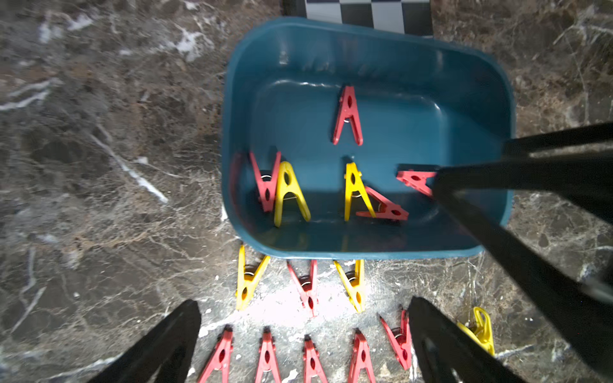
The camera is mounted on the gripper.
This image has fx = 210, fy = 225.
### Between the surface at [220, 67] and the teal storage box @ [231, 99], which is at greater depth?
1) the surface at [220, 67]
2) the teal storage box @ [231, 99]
1

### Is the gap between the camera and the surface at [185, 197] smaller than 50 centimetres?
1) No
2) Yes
2

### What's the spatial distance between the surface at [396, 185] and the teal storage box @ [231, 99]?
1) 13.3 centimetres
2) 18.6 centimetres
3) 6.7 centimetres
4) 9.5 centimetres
2

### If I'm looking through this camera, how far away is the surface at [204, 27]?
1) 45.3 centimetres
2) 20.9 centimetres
2

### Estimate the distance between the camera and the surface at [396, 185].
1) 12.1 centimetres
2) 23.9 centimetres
2

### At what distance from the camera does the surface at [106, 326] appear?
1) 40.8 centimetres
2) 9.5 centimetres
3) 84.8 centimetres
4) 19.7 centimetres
4

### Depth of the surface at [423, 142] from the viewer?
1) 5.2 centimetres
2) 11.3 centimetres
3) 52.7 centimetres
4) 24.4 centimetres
4

